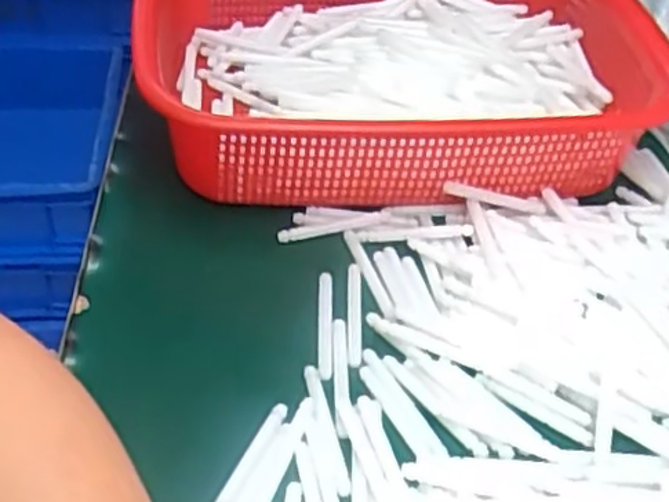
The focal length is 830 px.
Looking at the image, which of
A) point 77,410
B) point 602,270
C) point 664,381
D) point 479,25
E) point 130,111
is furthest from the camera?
point 479,25

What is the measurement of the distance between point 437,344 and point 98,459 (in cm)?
16.2

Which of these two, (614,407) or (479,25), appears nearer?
(614,407)

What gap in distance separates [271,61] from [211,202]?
0.11 m

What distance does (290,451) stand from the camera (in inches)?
13.62

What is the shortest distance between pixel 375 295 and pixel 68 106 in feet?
2.80

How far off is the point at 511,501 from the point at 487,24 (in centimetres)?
31.3

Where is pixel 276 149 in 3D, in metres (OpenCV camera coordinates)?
(-0.028, -0.049, 0.400)

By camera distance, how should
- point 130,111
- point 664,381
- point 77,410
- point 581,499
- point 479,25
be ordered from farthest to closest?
1. point 479,25
2. point 130,111
3. point 664,381
4. point 581,499
5. point 77,410

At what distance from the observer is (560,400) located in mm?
371

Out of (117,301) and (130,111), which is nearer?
(117,301)

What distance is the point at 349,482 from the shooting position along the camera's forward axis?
1.120 ft

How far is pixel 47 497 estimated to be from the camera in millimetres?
266

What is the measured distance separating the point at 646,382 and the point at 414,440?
0.10 metres

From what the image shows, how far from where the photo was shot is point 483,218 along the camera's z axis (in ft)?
1.42

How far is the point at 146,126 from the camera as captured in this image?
1.581 ft

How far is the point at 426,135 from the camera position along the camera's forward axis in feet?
1.30

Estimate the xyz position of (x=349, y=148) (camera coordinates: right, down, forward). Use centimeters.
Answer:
(0.7, -5.0, 40.1)

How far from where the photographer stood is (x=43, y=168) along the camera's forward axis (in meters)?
1.12

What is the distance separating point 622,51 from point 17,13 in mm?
834

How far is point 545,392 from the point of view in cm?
37.3

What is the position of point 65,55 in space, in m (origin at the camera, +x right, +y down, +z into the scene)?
(-0.368, -0.267, 1.097)

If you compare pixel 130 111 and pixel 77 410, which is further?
pixel 130 111
